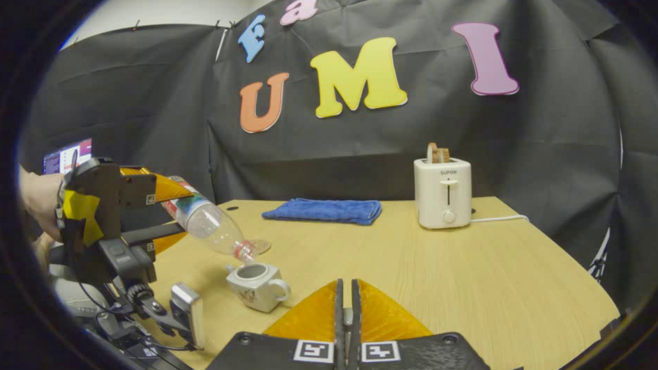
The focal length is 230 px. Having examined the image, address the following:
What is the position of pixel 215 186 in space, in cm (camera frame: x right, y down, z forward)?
(-67.4, 1.0, 120.1)

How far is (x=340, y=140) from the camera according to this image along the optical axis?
772 mm

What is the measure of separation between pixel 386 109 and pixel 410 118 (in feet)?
0.295

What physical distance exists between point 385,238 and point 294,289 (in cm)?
23.9

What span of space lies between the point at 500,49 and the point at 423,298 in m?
0.751

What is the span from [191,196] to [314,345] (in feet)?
0.887

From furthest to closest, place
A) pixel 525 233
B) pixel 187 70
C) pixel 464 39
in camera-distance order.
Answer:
1. pixel 187 70
2. pixel 464 39
3. pixel 525 233

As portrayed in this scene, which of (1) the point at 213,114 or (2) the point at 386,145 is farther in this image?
(1) the point at 213,114

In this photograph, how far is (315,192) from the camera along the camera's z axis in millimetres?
859

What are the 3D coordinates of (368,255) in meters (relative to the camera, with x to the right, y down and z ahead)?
(0.071, 0.150, 0.392)

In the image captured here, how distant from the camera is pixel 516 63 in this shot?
372mm

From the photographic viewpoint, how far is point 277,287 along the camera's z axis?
24.5 centimetres

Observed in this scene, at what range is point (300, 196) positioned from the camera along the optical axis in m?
0.898

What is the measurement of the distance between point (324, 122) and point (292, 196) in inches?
14.35

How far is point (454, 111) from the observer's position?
1.772ft

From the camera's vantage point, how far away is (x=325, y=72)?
2.511 ft

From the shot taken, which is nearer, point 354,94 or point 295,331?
point 295,331

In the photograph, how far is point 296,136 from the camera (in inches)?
34.24

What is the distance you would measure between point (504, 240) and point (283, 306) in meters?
0.414

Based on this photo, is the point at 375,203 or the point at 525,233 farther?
the point at 375,203

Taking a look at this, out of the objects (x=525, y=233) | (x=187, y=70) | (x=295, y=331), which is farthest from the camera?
(x=187, y=70)

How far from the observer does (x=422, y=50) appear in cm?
54.4

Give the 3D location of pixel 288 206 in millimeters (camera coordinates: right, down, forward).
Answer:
(-136, 81, 730)
